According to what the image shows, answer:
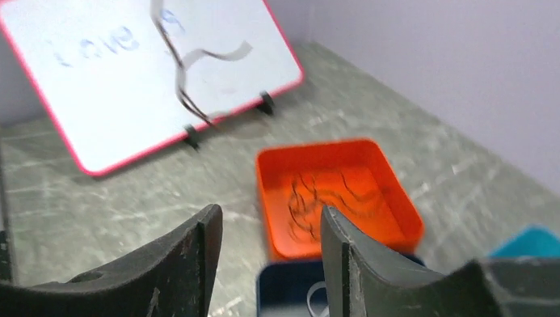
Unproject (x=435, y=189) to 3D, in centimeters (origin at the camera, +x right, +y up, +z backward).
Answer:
(24.0, -4.8, -53.5)

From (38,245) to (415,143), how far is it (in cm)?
59.2

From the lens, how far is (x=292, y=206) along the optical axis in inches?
19.71

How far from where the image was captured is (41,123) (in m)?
0.639

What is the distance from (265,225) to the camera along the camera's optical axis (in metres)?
0.447

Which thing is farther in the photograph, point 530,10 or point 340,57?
point 340,57

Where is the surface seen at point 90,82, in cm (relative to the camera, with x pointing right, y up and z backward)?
(-29.4, 11.8, -54.7)

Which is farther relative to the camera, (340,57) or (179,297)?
(340,57)

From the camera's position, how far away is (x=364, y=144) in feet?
1.748

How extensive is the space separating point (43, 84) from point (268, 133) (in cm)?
35.3

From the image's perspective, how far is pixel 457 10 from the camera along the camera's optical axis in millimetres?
577

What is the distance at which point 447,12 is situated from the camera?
595 mm

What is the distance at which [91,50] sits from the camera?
556 mm

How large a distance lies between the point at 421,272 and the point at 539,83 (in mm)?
577

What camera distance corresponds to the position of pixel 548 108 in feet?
1.673

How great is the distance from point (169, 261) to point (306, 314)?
0.341m

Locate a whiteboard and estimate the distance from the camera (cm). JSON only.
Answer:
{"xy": [98, 106], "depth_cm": 54.5}

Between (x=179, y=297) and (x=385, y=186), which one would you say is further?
(x=385, y=186)
